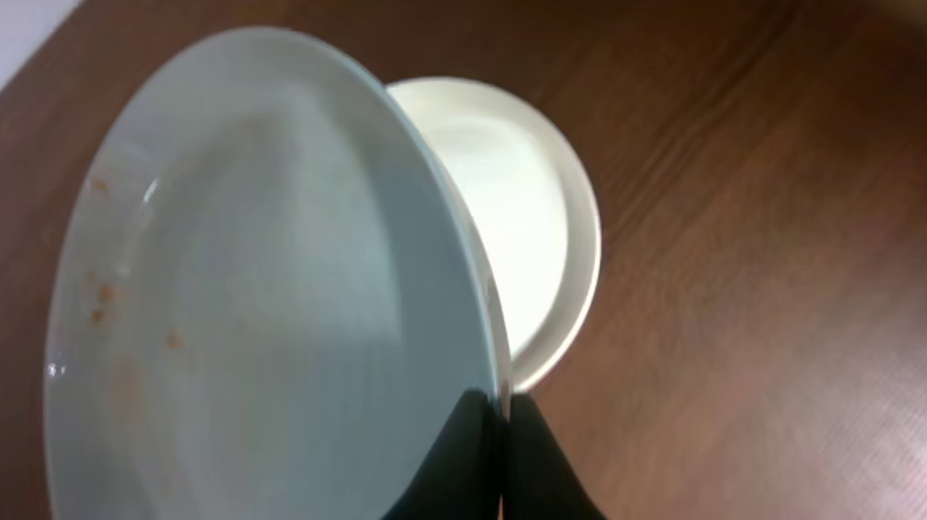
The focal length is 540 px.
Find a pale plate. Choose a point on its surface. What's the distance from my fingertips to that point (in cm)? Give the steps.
Where the fingertips would meet: at (494, 418), depth ≈ 9.5 cm
Pale plate: at (498, 146), depth ≈ 30.5 cm
Ahead = object depth - fingertip depth = 30.5 - 9.5 = 21.0 cm
Right of the fingertips ≈ 0.2 cm
Down from the fingertips ≈ -7.8 cm
Straight-line distance = √(ahead² + right² + down²) = √(21.0² + 0.2² + (-7.8)²) = 22.4 cm
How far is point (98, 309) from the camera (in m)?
0.147
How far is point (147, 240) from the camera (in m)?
0.145
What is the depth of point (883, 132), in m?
0.277
